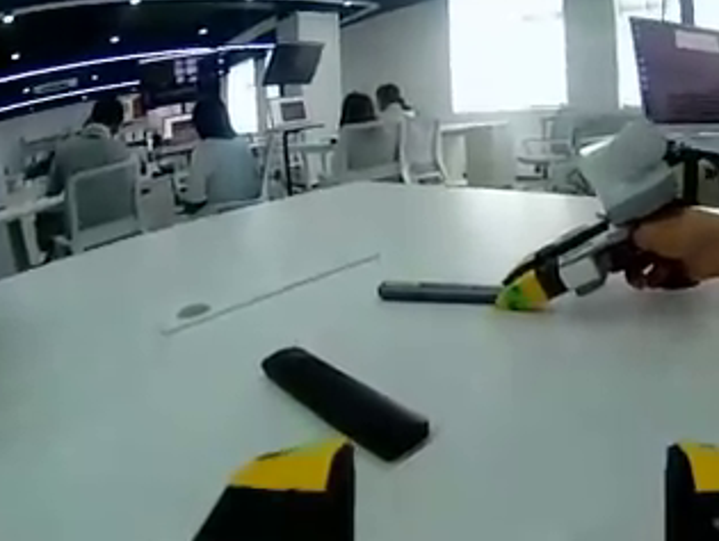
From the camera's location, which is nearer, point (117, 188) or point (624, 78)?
point (117, 188)

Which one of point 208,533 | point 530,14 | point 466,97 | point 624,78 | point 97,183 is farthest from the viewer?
point 466,97

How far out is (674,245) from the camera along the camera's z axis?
320 mm

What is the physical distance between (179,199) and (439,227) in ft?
8.699

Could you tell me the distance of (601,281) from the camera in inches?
14.09

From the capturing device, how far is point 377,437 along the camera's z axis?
0.855 ft

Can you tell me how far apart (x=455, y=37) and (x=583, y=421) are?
583.4cm

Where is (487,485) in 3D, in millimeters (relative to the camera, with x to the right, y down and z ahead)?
(58, 109, 219)

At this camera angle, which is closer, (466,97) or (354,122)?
(354,122)

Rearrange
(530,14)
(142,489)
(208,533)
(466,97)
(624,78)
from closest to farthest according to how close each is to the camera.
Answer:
(208,533)
(142,489)
(624,78)
(530,14)
(466,97)

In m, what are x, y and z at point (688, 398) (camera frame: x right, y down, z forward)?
(0.195, 0.084, 0.238)

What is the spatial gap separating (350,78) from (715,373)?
7.047 meters

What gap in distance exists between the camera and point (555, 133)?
4.246 meters

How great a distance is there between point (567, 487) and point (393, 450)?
9.3 cm

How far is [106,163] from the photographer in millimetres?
2421

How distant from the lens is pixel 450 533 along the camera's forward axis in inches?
7.65

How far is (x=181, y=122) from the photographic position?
3265mm

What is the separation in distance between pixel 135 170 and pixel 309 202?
71.21 inches

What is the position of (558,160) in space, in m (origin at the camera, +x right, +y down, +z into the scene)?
(1.837, -1.036, 4.158)

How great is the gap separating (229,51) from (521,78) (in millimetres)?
4163

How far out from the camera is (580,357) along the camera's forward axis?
0.315 meters

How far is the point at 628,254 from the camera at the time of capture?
34.6cm

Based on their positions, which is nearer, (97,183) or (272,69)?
(97,183)
